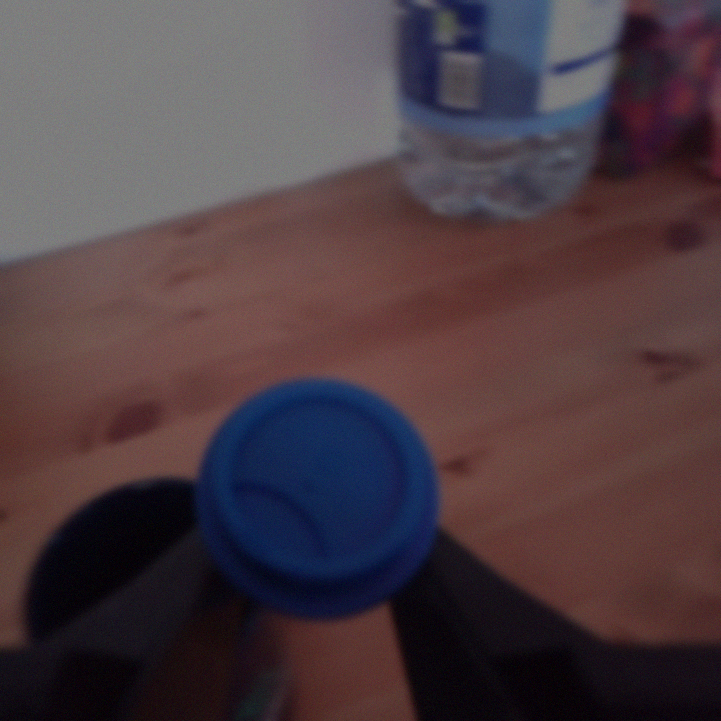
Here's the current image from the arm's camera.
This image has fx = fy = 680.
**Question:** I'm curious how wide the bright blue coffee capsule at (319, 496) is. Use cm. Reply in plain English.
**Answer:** About 3.5 centimetres.

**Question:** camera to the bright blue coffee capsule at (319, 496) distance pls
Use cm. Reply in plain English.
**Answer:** It's 9.6 centimetres away.

